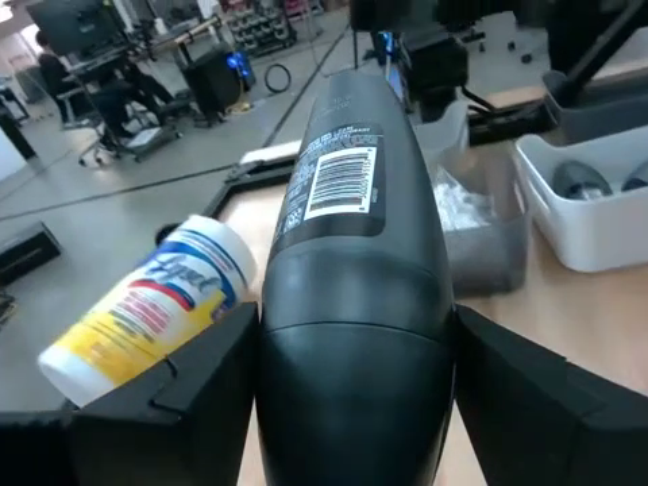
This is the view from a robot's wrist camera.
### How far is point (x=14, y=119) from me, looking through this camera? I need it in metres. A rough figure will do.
4.8 m

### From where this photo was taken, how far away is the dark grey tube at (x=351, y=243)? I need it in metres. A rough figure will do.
0.1 m

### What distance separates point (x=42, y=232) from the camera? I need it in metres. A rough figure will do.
3.0 m

